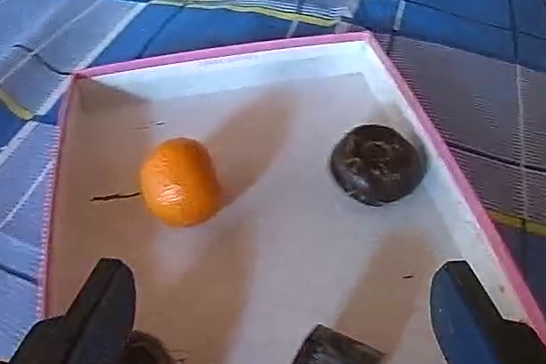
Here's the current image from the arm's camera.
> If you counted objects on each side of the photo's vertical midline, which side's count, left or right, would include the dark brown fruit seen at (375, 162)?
Right.
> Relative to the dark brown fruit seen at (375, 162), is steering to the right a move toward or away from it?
Toward.
